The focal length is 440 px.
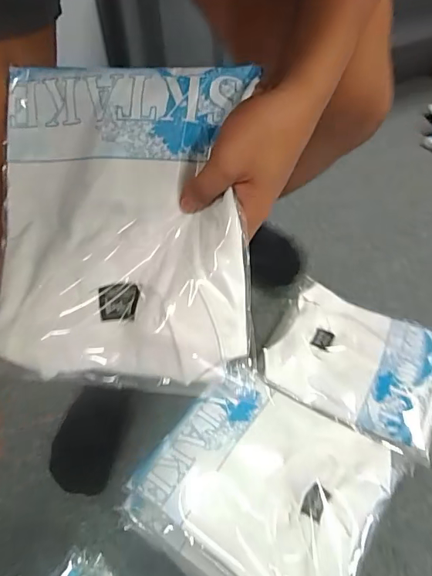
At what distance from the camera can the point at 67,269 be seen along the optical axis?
0.385 metres

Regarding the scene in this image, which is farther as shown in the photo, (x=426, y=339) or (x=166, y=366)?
(x=426, y=339)

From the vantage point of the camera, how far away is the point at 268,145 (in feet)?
1.021

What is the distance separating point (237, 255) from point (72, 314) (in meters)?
0.157

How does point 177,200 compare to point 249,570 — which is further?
point 249,570

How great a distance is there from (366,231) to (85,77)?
2.826 feet

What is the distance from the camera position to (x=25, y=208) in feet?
1.309

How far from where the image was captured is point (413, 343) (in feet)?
2.420

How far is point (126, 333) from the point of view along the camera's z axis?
372 mm

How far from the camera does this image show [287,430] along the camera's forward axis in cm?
59.7

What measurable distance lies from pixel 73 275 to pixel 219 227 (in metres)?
0.139

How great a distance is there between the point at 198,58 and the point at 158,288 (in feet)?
3.200

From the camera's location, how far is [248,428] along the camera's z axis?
1.940 feet

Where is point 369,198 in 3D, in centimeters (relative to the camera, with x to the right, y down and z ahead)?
(39.1, -22.7, 114.0)

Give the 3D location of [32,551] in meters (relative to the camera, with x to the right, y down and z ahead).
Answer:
(-0.273, 0.392, 0.656)

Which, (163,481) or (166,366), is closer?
(166,366)

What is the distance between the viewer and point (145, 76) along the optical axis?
35.8 cm

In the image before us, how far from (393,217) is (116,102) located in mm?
923

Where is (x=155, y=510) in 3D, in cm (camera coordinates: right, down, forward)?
(-7.6, 27.8, 55.6)

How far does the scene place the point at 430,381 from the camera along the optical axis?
68.4 cm

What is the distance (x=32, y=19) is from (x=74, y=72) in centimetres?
6.8

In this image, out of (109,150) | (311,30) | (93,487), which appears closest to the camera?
(311,30)

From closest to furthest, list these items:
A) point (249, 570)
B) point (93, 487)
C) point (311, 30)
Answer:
point (311, 30) → point (249, 570) → point (93, 487)
